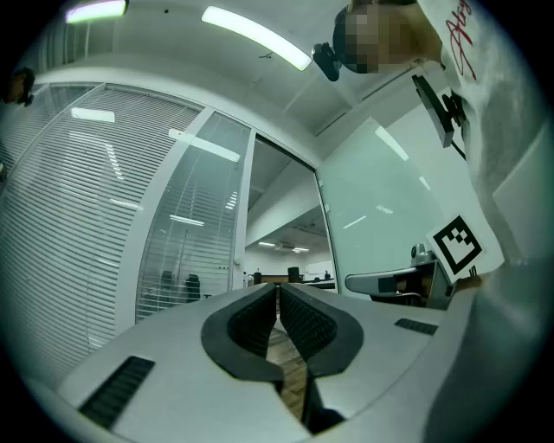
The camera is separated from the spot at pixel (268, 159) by 2.927 metres.
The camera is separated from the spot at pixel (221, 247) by 0.584 metres.
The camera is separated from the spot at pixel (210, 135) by 0.760 metres.
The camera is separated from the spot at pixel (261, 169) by 3.123 metres.
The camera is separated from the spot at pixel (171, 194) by 0.512 metres.
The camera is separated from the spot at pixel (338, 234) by 1.144 metres.
